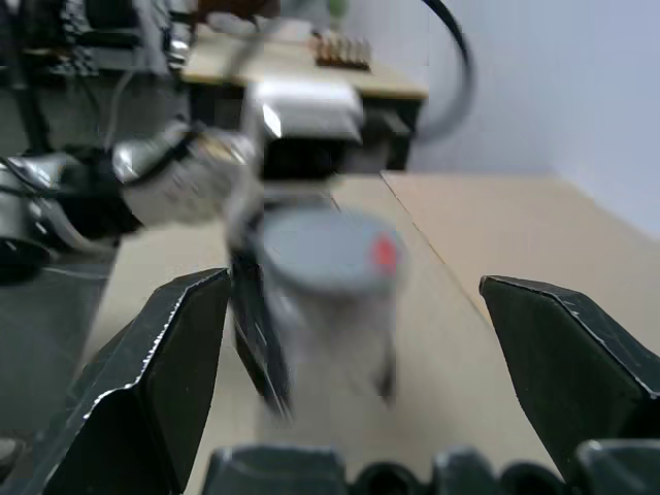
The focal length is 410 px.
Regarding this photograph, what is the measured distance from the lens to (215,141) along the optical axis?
0.843 feet

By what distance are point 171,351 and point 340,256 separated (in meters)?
0.066

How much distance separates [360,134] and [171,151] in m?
0.135

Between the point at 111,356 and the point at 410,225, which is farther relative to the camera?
the point at 410,225

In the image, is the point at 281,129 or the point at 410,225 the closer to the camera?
the point at 281,129

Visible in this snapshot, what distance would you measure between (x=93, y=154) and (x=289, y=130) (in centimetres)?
16.9

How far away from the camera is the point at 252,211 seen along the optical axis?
200 mm

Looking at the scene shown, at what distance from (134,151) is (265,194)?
4.53 inches

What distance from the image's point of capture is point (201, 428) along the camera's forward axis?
0.079 m

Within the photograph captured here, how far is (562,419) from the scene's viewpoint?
72 millimetres

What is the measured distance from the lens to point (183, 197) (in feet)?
0.855

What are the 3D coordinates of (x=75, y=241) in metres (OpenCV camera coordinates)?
(-0.168, -0.004, 0.272)

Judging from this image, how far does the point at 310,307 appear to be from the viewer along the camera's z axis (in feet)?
0.389

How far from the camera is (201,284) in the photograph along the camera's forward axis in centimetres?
8.4

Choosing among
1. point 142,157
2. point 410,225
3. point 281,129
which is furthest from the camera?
point 410,225

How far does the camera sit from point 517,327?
0.088 metres

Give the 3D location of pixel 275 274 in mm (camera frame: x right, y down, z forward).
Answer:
(-15, 8, 121)

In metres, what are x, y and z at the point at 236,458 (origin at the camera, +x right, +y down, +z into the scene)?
(-0.011, 0.028, 0.053)

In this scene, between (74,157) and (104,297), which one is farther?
(104,297)

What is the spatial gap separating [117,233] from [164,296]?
0.232 m

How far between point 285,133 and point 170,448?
0.415 feet

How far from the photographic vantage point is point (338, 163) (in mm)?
185

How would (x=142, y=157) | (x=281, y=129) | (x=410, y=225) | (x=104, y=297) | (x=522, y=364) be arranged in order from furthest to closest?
(x=410, y=225) > (x=104, y=297) > (x=142, y=157) > (x=281, y=129) > (x=522, y=364)
